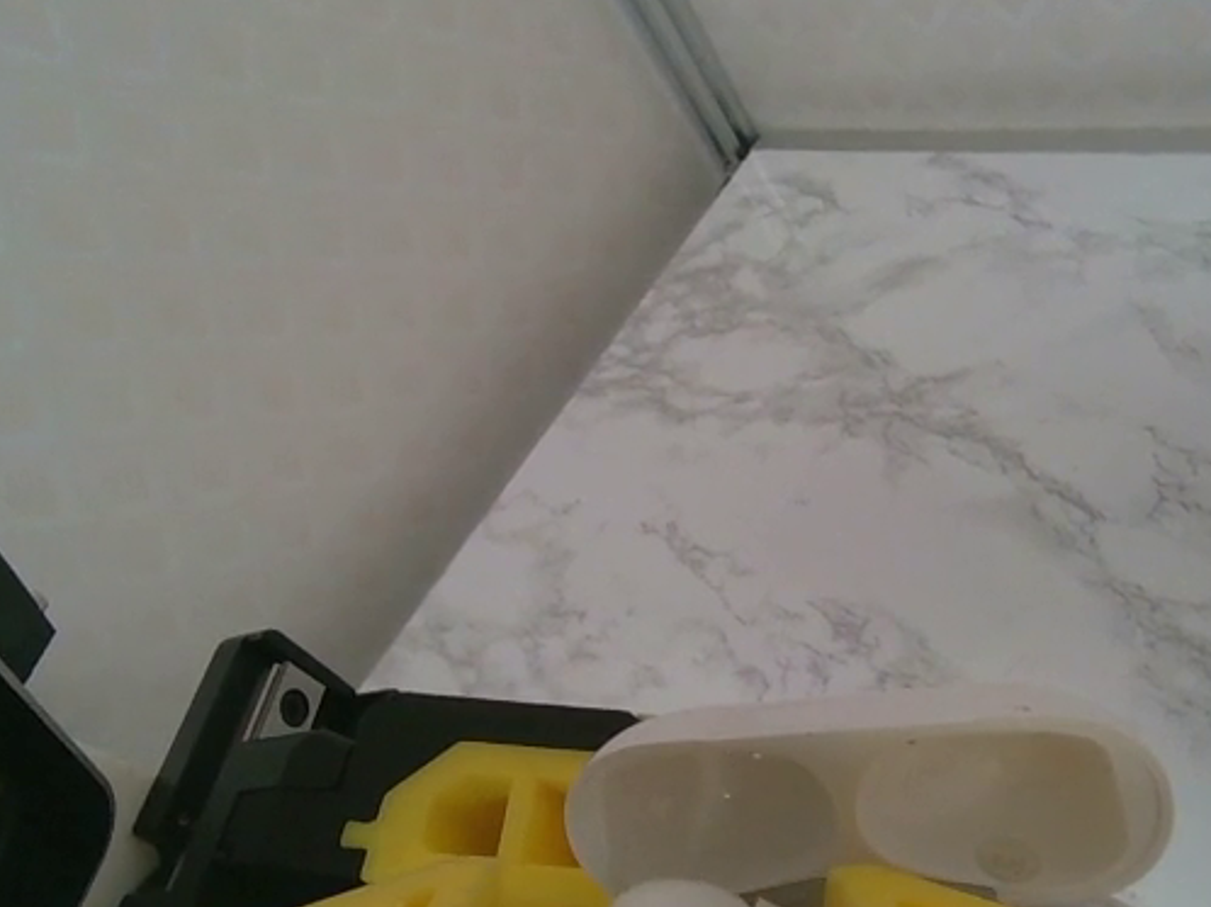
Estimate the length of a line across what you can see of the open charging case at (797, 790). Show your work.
Physical size ≈ 5.8 cm
Edges: (578, 783), (1173, 803)
Apparent size = √((1173 - 578)² + (803 - 783)²) = 595 px
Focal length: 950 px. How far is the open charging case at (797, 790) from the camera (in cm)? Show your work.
Distance from the camera = focal length × physical size / apparent size = 950 × 5.8 / 595 = 9.3 cm
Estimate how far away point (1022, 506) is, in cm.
47.5
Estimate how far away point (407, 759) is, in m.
0.124
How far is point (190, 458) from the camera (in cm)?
60.3
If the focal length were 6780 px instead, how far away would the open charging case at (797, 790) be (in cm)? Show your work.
Distance from the camera = focal length × physical size / apparent size = 6780 × 5.8 / 595 = 66.1 cm
